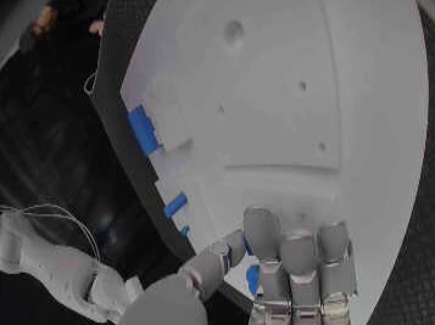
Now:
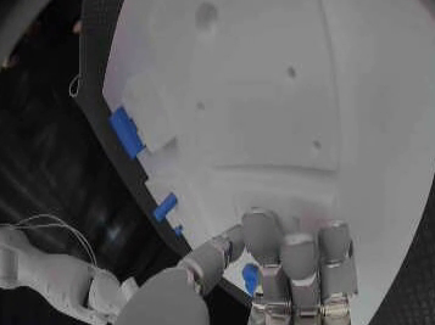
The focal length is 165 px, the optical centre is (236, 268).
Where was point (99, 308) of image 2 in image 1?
[101, 303]
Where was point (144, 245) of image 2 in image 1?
[146, 247]
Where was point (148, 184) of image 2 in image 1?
[157, 184]
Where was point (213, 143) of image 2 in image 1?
[228, 144]
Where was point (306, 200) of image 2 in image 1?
[310, 197]
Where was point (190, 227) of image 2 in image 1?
[197, 226]
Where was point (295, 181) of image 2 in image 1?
[301, 182]
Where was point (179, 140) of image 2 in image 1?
[195, 141]
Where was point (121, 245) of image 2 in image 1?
[123, 245]
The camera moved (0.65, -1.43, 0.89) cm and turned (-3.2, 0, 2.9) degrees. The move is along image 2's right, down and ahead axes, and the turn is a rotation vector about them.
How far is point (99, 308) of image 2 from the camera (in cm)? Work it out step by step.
Same point in image 1: (101, 303)
Lens distortion: too large to triangulate
Estimated depth ≈ 26.0 cm
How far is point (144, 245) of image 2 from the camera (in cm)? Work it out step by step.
Same point in image 1: (146, 247)
Lens distortion: too large to triangulate
Estimated depth ≈ 118.8 cm
